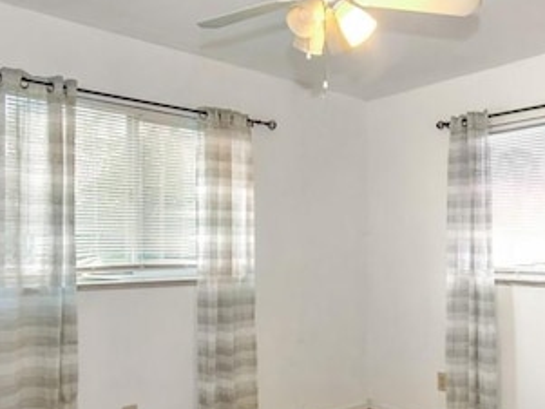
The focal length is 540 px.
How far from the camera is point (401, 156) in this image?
377cm

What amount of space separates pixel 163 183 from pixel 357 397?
6.92 feet

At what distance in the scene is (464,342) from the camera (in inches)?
122

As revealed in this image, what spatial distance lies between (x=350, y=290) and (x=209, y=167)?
146 centimetres

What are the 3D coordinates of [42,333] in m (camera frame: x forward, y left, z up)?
(2.46, 1.04, -0.60)

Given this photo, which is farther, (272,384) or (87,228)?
(272,384)

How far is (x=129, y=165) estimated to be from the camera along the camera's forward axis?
9.65 ft

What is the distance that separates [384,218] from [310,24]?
2.24 m

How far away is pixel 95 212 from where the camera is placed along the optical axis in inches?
111

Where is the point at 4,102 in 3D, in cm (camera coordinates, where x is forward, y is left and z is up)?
(250, 116, 43)

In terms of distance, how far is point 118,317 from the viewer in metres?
2.80

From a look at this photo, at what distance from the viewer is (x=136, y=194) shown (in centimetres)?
295

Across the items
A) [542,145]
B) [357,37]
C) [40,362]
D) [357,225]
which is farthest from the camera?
[357,225]

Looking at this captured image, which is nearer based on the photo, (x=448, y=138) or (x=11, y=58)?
(x=11, y=58)

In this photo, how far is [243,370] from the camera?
3.06 metres

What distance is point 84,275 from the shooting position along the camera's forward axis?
9.01ft

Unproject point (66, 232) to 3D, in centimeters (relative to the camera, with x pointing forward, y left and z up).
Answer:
(256, 95, -14)

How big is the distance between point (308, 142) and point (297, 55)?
0.68m

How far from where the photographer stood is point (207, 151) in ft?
10.1

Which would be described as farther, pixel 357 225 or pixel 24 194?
pixel 357 225

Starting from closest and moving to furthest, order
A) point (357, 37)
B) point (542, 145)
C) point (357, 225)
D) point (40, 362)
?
point (357, 37) < point (40, 362) < point (542, 145) < point (357, 225)

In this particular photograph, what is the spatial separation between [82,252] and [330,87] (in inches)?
78.1

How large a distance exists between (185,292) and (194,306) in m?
0.10
